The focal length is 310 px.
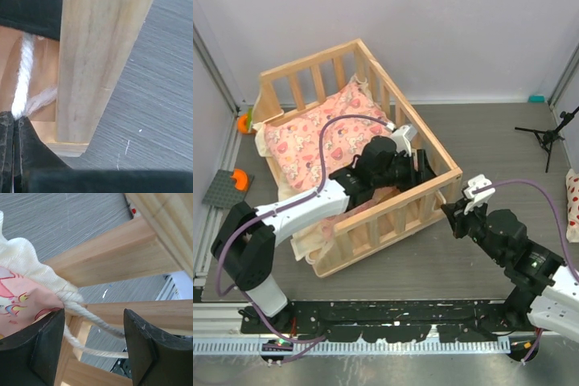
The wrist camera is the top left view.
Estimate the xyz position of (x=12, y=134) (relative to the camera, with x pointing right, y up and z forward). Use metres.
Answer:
(-0.032, -0.015, 0.114)

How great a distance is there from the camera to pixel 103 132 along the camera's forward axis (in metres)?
0.355

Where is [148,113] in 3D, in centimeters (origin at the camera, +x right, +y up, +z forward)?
(5.6, -1.9, 37.3)

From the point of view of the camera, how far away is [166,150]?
1.175 ft

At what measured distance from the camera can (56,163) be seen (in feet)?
0.287

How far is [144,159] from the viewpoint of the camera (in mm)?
350

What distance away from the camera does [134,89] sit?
38.3 cm

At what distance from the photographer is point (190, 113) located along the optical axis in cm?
38.2

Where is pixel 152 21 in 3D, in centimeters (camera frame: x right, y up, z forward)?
(7.1, 10.0, 42.9)

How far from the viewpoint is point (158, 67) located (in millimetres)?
401

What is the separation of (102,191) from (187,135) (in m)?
0.349

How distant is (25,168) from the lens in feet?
0.266

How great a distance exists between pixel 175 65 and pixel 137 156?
0.126 m

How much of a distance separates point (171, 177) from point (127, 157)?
315 mm

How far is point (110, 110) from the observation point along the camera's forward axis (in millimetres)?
365

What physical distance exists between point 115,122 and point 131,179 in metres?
0.326
